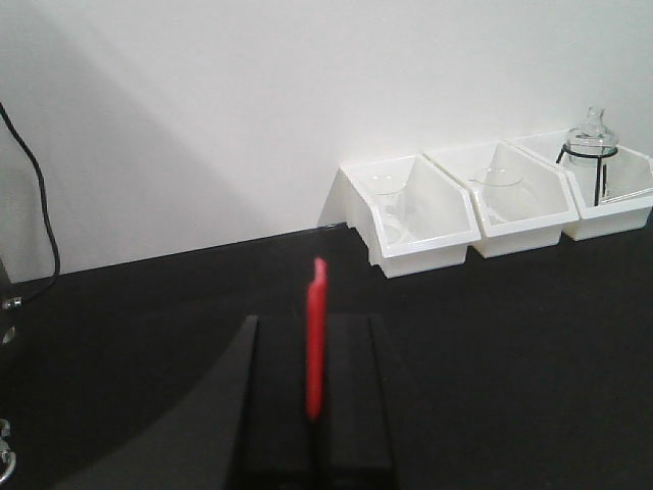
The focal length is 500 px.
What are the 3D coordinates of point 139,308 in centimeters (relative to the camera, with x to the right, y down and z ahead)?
(-26.5, 13.1, 76.2)

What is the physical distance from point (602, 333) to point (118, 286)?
2.306 feet

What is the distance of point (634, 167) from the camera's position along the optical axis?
839mm

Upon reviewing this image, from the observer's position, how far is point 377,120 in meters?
0.88

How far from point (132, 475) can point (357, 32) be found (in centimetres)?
82.4

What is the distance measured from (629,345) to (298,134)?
563 millimetres

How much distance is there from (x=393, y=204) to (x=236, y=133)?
304 millimetres

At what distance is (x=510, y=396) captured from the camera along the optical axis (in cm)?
55.4

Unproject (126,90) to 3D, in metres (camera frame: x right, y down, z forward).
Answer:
(-0.288, -0.201, 0.773)

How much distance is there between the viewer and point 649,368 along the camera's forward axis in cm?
57.2

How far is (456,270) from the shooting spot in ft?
2.56

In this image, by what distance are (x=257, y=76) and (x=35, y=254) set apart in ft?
1.55

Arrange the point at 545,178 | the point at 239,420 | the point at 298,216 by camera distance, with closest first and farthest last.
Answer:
1. the point at 239,420
2. the point at 545,178
3. the point at 298,216

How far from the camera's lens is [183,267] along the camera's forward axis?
856mm

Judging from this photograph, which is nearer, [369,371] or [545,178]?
[369,371]

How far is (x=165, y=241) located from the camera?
889mm

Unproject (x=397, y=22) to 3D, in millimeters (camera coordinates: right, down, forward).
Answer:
(133, -322, 818)

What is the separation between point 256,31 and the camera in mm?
777

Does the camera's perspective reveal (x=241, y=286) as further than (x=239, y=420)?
Yes

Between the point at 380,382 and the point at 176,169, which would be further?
the point at 176,169

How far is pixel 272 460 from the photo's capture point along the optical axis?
77 mm

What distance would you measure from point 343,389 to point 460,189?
2.372 feet

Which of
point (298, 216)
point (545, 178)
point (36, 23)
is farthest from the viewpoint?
point (298, 216)
